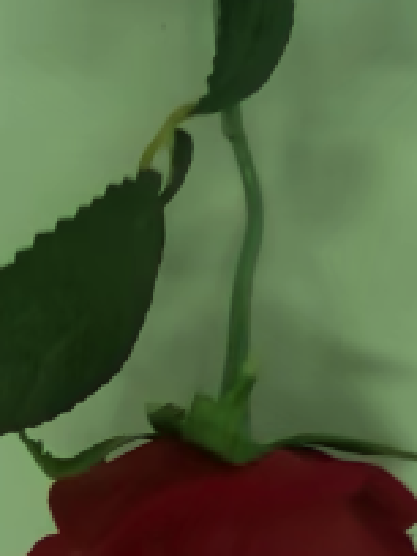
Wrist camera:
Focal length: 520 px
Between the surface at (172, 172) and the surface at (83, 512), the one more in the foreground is the surface at (83, 512).
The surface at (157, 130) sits 6.3 inches from the camera.
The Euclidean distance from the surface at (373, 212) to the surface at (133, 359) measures 3.1 inches.
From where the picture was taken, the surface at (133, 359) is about 6.0 inches away.
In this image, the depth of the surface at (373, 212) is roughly 5.5 inches.
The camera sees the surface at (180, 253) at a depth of 6.0 inches.
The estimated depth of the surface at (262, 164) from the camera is 5.9 inches.
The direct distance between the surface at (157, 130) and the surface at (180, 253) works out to 1.6 inches.
